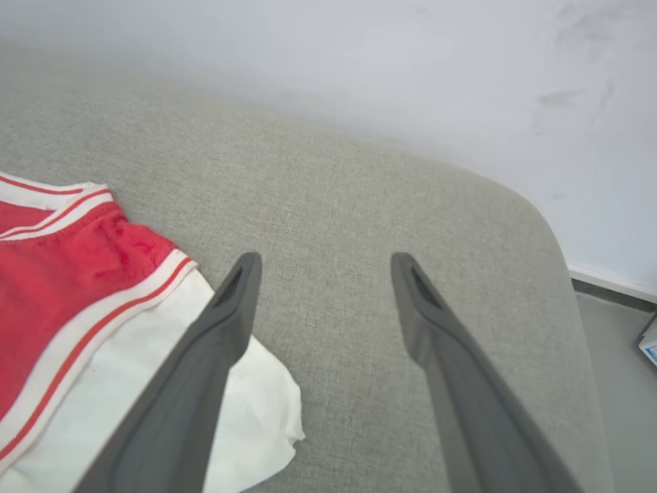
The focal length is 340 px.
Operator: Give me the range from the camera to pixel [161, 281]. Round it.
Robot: 21 centimetres
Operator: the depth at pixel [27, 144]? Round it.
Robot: 24 centimetres
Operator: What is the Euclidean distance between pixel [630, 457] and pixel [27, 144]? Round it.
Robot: 95 centimetres
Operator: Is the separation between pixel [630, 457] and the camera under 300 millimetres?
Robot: no
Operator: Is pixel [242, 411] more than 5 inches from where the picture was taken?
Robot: yes
